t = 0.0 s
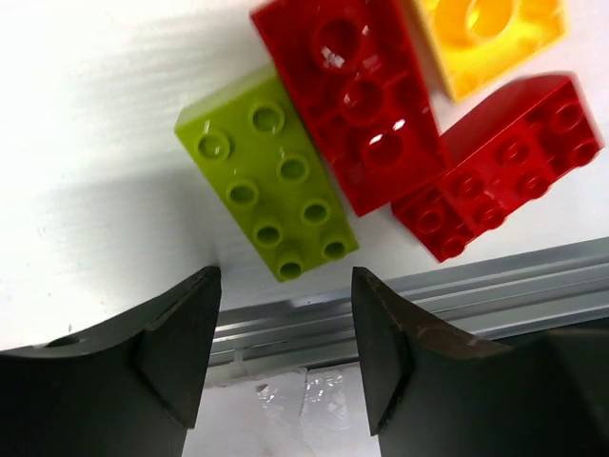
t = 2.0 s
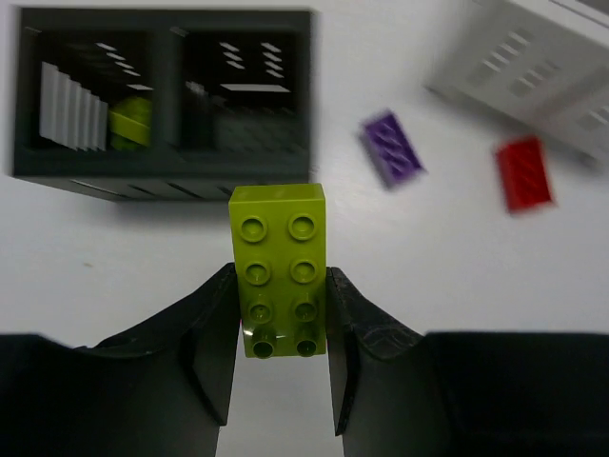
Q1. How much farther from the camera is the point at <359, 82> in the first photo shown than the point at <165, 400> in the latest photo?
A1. 32 mm.

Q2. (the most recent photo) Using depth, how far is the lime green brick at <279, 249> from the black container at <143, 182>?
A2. 163 mm.

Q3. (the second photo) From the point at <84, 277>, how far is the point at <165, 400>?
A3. 342 mm.

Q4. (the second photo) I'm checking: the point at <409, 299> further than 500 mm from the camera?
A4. No.

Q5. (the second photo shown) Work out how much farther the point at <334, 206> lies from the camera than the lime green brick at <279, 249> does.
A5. 228 mm.

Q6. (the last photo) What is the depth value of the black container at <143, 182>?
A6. 252 mm.

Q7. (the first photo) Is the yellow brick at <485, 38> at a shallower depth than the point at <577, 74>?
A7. Yes.

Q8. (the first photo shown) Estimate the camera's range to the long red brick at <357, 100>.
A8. 98 mm.

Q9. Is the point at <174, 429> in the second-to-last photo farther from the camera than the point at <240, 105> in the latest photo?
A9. No.

